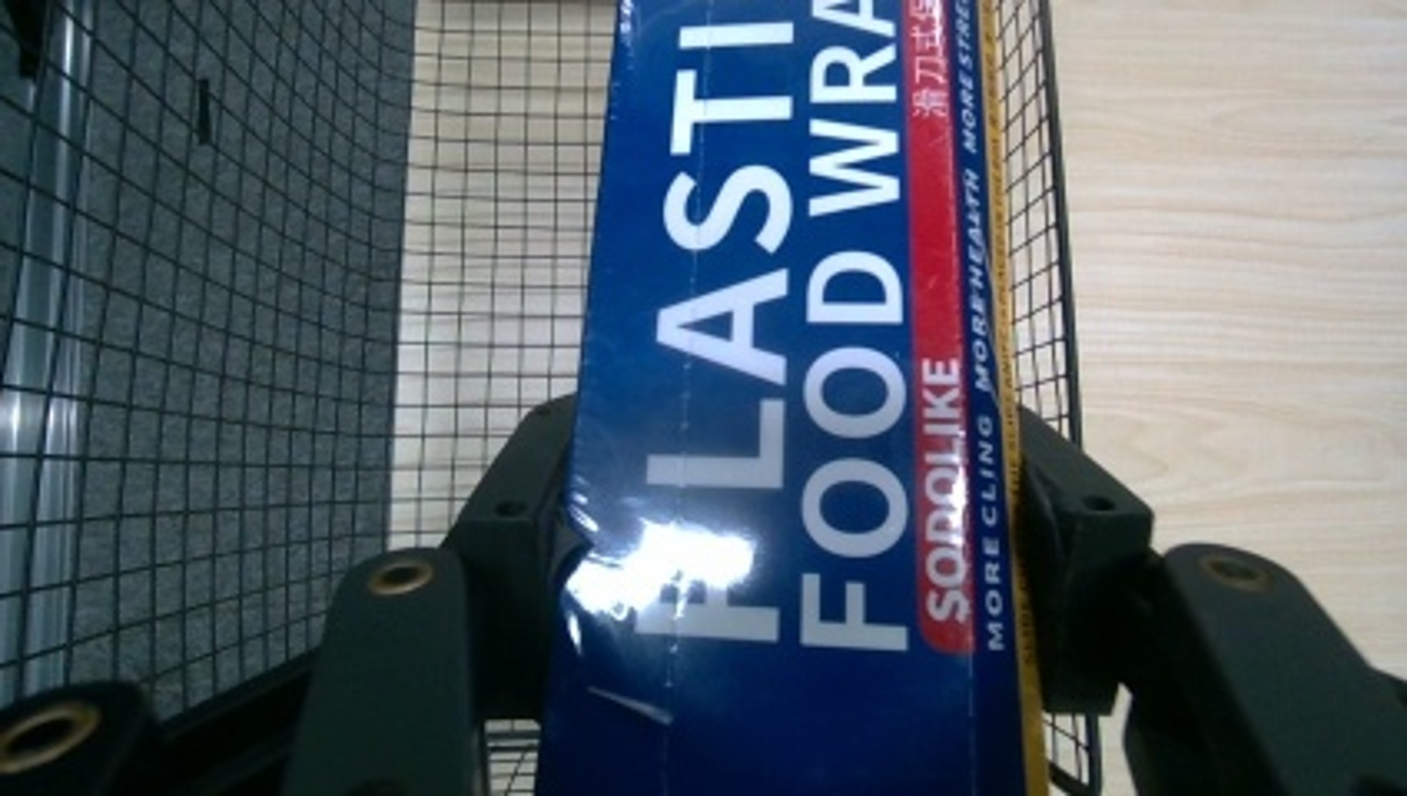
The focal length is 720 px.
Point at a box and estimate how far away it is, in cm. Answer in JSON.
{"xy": [794, 645], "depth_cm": 7.1}
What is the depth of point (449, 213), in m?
0.343
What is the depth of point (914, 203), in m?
0.081
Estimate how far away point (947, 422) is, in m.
0.075
